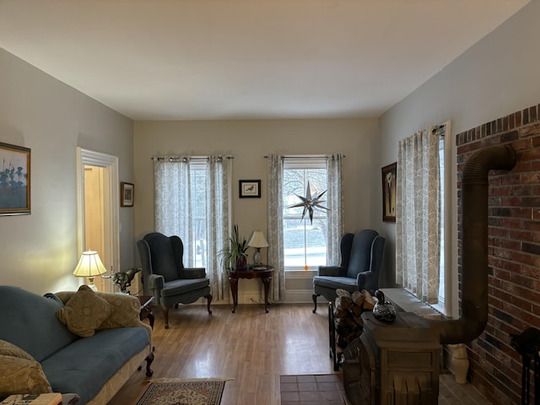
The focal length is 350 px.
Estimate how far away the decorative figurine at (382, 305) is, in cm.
221.5
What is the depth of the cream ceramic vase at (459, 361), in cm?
268.8
